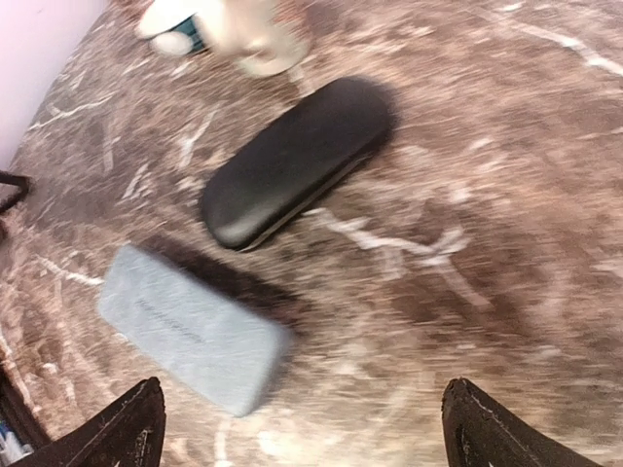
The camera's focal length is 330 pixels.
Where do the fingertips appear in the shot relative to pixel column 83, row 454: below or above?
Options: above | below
above
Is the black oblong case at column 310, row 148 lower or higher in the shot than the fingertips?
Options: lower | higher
higher
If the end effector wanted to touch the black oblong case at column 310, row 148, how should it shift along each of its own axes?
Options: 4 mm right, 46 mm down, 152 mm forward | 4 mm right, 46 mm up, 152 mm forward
4 mm right, 46 mm up, 152 mm forward
